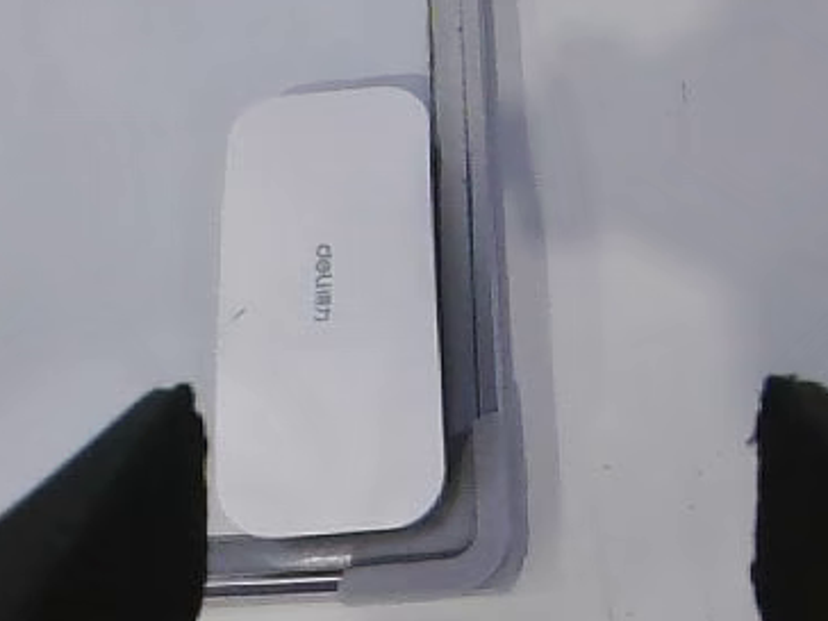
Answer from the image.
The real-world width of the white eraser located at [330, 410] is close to 58 millimeters.
